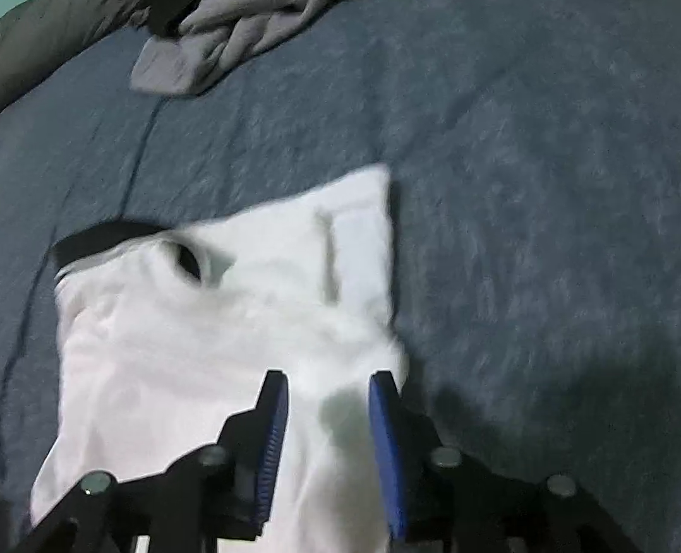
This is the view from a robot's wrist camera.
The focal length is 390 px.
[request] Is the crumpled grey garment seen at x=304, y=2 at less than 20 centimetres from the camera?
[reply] no
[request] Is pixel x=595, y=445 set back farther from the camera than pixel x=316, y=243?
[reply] no
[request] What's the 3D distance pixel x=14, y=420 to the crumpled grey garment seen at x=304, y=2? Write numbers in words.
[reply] forty-nine centimetres
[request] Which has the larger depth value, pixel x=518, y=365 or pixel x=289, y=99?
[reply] pixel x=289, y=99
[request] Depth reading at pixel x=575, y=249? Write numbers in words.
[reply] seventeen centimetres
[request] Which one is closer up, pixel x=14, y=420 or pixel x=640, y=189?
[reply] pixel x=640, y=189
